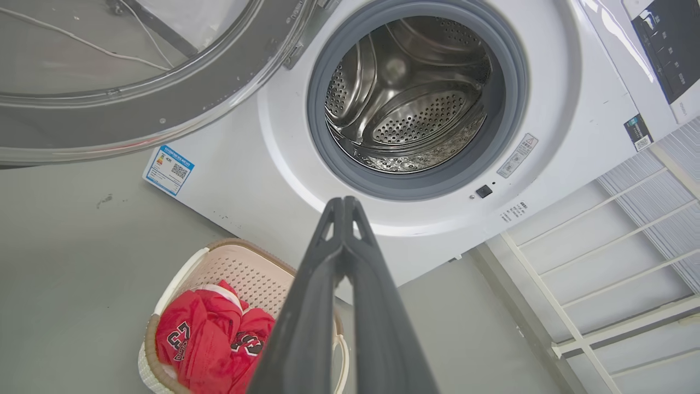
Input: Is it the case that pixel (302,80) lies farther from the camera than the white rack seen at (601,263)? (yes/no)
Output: No.
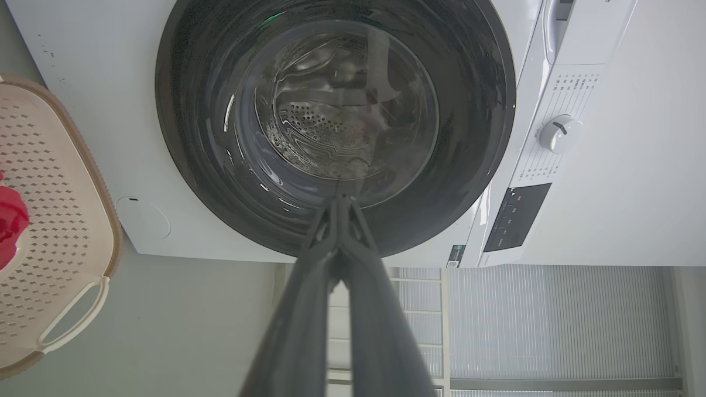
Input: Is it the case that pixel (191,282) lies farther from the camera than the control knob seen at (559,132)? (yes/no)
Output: Yes.
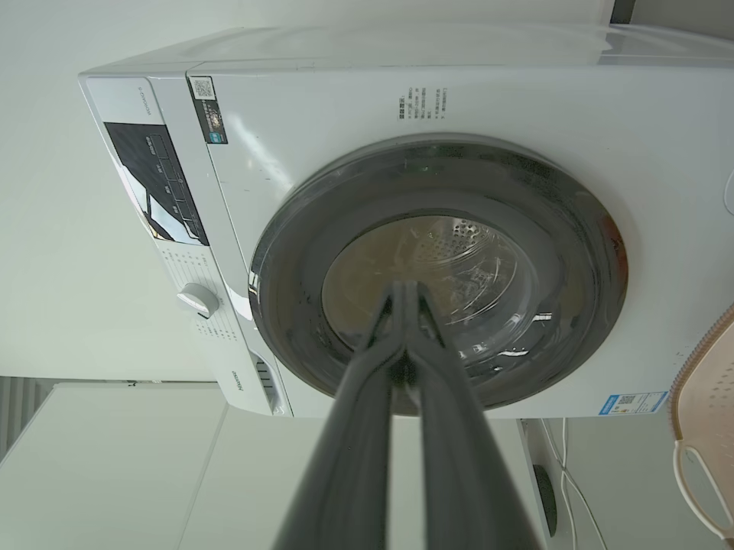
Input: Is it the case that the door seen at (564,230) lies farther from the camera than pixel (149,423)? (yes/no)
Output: No.
